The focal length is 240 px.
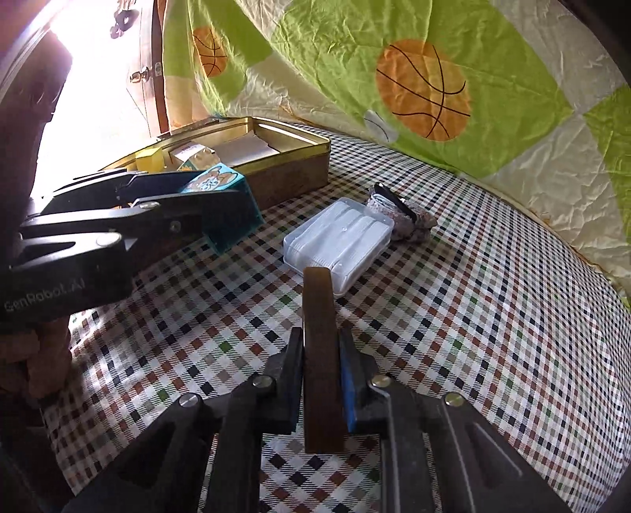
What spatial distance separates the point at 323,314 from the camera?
11.7 cm

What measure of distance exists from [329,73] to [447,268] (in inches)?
14.86

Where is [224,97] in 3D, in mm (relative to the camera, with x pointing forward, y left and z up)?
(444, 227, 422)

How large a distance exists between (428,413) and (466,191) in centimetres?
34.2

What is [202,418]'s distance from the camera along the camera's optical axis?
0.060 m

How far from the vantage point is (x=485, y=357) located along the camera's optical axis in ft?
0.434

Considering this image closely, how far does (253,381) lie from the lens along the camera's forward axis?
0.247 feet

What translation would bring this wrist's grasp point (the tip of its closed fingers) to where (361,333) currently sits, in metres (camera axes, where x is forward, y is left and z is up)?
(0.015, -0.025, -0.002)

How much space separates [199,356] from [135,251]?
0.087 meters

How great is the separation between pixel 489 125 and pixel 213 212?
36.9 centimetres

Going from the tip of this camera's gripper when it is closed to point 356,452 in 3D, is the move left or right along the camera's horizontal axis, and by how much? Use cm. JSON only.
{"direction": "right", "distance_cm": 1.8}

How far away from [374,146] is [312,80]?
0.177 meters

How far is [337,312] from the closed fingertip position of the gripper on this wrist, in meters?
0.029

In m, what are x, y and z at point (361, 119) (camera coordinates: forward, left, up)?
(0.366, -0.076, 0.271)

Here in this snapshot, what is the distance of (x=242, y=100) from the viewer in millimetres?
443

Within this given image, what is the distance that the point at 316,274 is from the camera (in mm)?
134

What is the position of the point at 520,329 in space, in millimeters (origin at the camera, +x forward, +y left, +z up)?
(147, -170, -49)

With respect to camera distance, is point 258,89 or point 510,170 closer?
point 510,170

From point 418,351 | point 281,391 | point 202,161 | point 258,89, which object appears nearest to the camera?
point 281,391

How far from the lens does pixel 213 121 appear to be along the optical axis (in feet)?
1.580

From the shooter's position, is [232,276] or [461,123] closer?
[232,276]

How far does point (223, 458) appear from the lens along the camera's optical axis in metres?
0.044

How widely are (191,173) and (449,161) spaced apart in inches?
14.40

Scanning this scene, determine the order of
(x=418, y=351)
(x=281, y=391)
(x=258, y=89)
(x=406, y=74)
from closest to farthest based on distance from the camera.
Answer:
(x=281, y=391), (x=418, y=351), (x=406, y=74), (x=258, y=89)

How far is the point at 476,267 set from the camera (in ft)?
0.632

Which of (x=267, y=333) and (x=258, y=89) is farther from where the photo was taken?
(x=258, y=89)

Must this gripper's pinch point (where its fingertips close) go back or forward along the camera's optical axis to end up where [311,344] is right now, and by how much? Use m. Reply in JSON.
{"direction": "back", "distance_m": 0.023}
